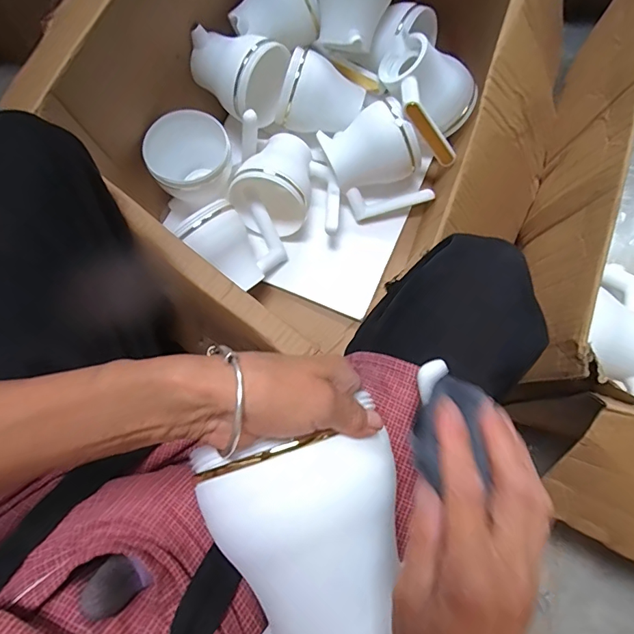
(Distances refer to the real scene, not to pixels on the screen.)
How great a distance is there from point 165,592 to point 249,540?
7.7 centimetres

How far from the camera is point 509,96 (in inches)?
21.72

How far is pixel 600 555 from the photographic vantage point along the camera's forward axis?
0.705 m

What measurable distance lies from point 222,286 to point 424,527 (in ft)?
1.052

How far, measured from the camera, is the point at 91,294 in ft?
1.631

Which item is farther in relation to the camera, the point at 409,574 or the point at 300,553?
the point at 300,553

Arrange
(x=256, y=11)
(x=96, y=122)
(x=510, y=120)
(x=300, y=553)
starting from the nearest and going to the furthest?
(x=300, y=553), (x=510, y=120), (x=96, y=122), (x=256, y=11)

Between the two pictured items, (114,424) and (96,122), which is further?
(96,122)

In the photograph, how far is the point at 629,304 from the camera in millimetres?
619

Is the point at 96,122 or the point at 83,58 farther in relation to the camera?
the point at 96,122

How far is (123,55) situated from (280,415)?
621mm

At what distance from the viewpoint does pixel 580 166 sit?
0.559 metres

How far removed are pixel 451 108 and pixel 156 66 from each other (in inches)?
18.77

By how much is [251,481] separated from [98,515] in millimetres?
128

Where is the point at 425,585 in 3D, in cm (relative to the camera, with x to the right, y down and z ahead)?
(5.2, 12.9, 22.2)

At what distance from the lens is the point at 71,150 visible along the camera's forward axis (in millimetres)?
403

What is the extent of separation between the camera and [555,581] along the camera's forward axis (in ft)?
2.260

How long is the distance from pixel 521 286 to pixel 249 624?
320 mm

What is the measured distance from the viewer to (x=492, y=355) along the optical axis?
0.361m

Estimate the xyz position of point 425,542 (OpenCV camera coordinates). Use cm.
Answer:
(5.4, 11.2, 23.0)

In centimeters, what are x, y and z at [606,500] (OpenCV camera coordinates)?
(30.9, 19.6, 49.4)

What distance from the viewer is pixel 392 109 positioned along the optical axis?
2.476 ft

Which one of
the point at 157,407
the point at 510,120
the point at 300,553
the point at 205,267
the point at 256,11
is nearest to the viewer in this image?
the point at 157,407
